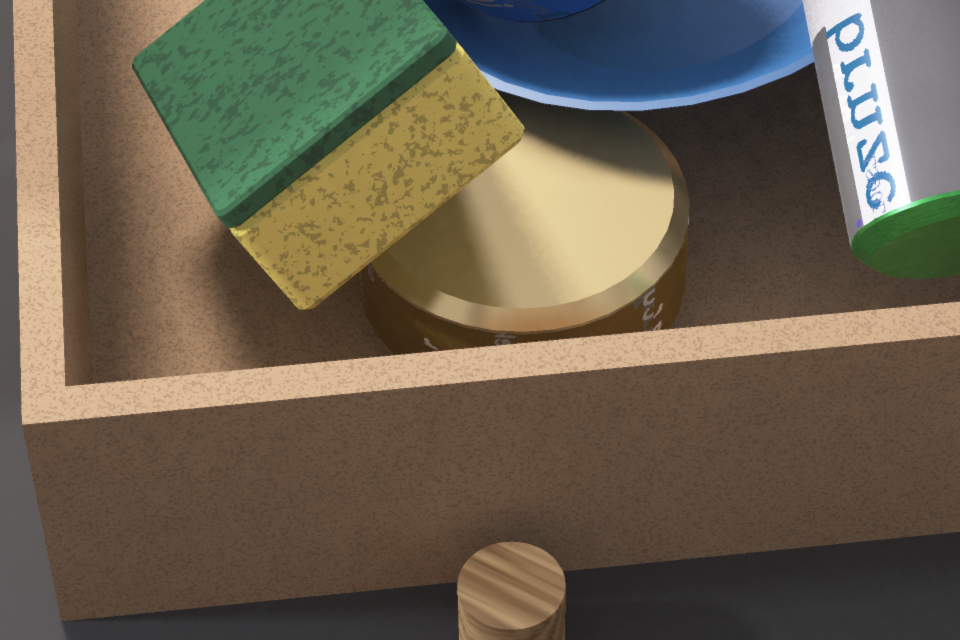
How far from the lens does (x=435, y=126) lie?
0.718 m

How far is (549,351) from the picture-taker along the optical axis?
2.272ft

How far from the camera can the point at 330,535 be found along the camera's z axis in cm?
72.4

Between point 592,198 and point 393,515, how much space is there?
0.344 ft

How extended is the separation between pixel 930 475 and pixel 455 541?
0.114 meters

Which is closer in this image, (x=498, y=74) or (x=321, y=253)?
(x=321, y=253)

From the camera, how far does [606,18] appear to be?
32.54 inches

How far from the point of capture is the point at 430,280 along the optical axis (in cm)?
75.6

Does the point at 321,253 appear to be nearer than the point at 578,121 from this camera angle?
Yes

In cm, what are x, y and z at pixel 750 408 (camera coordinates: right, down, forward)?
(6.2, 2.0, 70.5)

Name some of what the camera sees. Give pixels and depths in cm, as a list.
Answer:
- can (542,242): 76.4 cm
- cylinder (511,594): 70.9 cm

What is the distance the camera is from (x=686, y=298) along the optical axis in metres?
0.798

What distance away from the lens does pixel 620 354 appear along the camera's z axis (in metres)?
0.692

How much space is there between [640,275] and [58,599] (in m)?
0.162

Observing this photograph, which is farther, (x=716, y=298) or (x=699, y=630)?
(x=716, y=298)

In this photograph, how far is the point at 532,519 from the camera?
728 millimetres

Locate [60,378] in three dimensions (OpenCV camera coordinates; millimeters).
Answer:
(-94, 13, 689)

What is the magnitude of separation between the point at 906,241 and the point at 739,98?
130 millimetres
